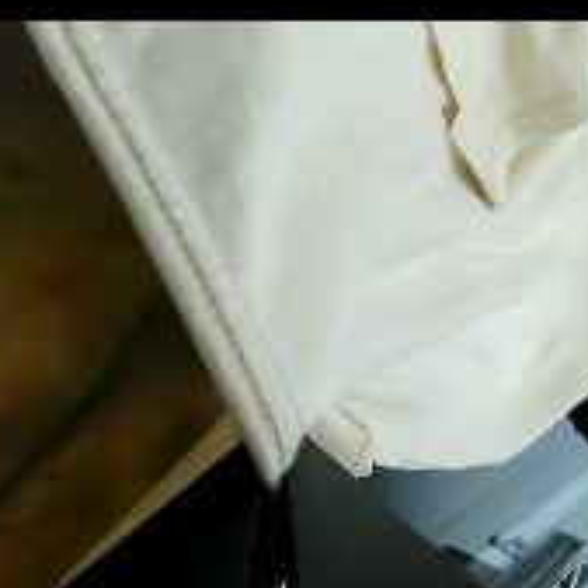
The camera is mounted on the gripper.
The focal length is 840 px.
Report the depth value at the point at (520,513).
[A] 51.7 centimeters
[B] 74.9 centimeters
[B]
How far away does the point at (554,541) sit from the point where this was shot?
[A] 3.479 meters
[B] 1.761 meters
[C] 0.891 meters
[C]
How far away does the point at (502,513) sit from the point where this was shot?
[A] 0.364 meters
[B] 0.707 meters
[B]
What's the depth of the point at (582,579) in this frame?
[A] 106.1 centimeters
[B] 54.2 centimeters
[A]
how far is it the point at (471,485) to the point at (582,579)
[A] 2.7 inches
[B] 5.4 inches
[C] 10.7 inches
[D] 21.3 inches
[D]
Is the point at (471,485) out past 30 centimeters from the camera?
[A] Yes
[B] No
[A]
